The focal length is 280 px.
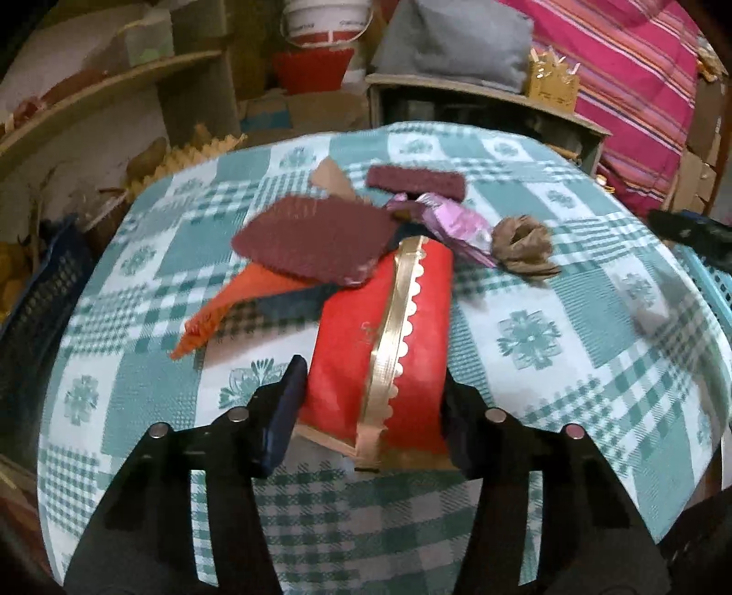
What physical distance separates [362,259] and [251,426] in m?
0.08

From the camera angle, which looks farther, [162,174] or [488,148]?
[162,174]

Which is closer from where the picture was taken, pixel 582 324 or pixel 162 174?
pixel 582 324

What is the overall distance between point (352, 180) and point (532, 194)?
0.679 feet

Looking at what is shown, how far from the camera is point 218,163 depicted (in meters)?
0.33

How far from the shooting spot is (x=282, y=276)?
137mm

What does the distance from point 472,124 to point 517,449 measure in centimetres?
107.1

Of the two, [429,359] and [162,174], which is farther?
[162,174]

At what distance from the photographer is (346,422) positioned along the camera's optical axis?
99 mm

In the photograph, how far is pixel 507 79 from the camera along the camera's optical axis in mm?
578

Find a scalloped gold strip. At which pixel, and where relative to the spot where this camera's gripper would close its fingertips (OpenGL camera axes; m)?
(390, 338), offset (0.009, 0.018, 0.031)

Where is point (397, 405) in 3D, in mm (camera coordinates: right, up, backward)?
(11, -39, -92)

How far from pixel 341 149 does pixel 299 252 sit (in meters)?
0.27

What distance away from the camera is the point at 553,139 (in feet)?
2.28

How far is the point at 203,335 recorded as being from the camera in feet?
0.46

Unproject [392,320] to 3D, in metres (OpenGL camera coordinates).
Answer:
(0.010, -0.010, -0.103)

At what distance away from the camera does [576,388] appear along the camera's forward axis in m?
0.12

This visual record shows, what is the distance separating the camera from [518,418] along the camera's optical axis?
4.67 inches
